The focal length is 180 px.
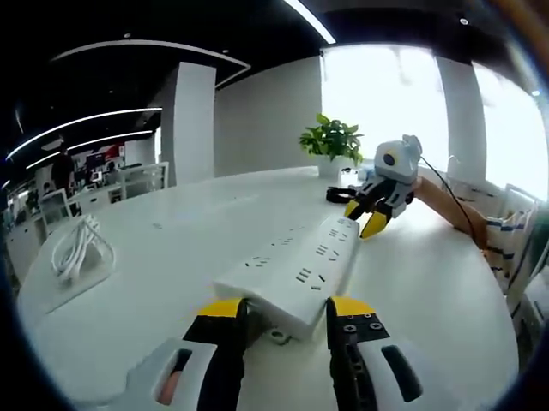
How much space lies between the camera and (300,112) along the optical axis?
2.338 meters

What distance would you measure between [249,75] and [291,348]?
368.2cm

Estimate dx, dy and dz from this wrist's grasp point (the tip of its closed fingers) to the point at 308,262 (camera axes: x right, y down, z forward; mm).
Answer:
(24, -11, 23)

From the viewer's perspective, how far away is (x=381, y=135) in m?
1.840

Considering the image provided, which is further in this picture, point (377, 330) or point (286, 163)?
point (286, 163)

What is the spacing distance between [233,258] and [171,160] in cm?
304.9

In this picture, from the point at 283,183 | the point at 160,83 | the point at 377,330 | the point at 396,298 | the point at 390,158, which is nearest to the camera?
the point at 377,330

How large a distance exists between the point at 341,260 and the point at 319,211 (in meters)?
0.234

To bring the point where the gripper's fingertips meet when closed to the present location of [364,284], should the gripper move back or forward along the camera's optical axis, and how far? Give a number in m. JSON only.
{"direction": "forward", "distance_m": 0.043}

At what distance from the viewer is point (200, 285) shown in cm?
16.7

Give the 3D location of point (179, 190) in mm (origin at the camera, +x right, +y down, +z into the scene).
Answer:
(-437, -104, 677)

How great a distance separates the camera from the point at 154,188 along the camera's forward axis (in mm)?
1250

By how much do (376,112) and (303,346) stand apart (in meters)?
2.443

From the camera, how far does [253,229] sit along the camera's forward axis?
1.009 ft

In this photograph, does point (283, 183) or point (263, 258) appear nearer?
point (263, 258)

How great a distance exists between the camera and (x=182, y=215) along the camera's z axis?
376 millimetres

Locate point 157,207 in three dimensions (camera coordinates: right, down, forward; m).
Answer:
(-0.369, -0.022, 0.442)

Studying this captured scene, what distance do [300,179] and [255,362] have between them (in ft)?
2.649

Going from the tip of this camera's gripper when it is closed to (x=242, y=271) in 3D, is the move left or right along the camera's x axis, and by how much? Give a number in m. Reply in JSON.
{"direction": "left", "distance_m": 0.028}

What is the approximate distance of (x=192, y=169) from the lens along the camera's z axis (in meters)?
2.788

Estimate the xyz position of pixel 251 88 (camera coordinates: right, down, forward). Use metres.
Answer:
(-0.551, -2.256, 2.627)

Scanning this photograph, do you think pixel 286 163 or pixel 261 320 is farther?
pixel 286 163

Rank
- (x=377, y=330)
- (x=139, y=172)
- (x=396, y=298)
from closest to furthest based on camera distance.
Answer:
(x=377, y=330) → (x=396, y=298) → (x=139, y=172)

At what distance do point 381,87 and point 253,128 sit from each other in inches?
84.29

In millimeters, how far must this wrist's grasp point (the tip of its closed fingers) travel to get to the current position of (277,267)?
14

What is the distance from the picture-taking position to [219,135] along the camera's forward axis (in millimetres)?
3336

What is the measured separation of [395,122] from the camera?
167.6 centimetres
